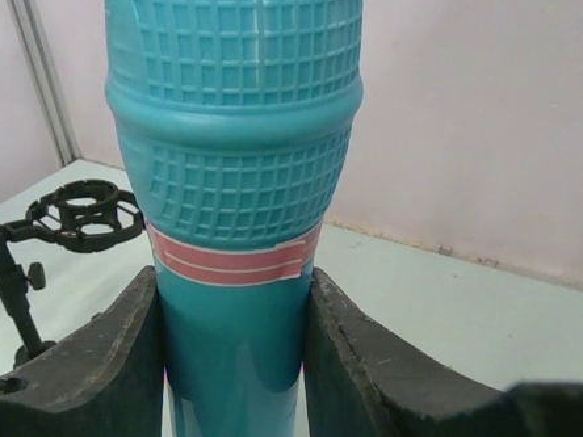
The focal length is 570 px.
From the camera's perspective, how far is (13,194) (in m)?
0.920

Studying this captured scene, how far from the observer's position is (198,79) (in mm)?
71

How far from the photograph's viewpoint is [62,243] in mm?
410

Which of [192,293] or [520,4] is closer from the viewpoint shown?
[192,293]

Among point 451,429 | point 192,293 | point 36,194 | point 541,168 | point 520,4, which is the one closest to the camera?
point 451,429

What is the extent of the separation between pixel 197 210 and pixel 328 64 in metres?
0.028

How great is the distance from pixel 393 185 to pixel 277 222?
1.969ft

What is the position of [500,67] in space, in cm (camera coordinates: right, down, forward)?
(19.4, -14.1, 54.7)

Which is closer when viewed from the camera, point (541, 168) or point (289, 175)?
point (289, 175)

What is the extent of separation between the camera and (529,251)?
62.9 cm

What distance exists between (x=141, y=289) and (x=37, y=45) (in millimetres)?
895

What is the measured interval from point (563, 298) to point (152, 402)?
21.74 inches

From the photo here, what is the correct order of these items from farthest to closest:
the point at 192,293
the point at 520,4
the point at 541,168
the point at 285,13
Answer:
the point at 541,168, the point at 520,4, the point at 192,293, the point at 285,13

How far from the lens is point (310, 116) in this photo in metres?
0.078

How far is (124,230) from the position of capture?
0.429 metres

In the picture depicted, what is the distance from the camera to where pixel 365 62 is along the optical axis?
2.011 feet

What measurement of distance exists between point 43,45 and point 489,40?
68.2 centimetres

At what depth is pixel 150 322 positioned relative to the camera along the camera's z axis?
4.25 inches

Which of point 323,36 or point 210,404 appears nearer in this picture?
point 323,36

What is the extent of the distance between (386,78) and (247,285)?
54.8 centimetres

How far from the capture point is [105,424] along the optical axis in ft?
0.224

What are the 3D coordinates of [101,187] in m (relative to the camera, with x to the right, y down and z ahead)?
(-0.160, -0.026, 0.461)

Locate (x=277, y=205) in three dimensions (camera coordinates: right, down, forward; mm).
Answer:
(-2, -2, 87)
